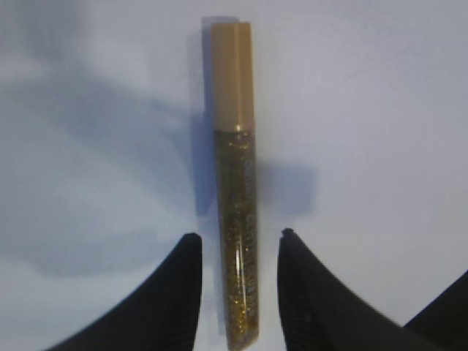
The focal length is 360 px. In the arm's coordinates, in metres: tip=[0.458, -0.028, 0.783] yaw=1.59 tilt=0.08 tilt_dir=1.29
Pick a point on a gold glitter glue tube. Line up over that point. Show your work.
Gold glitter glue tube: at (234, 168)
Where the gripper would land: (238, 238)
Offset right in the picture ≈ -0.001 m
Offset up in the picture ≈ 0.027 m
Picture right, in the arm's axes = (cos(yaw), sin(yaw)) = (cos(1.59), sin(1.59)) = (-0.019, 1.000)
Picture up, in the arm's axes = (-sin(yaw), cos(yaw)) = (-1.000, -0.019)
Move = offset right · picture right + offset up · picture up = -0.001 · (-0.019, 1.000) + 0.027 · (-1.000, -0.019) = (-0.027, -0.002) m
Goal = tip + move = (0.458, -0.028) + (-0.027, -0.002) = (0.431, -0.030) m
Length of the move = √((-0.027)² + (-0.002)²) = 0.027 m
Lined up to begin with (within 0.02 m)? 0.027 ≥ 0.02, so no
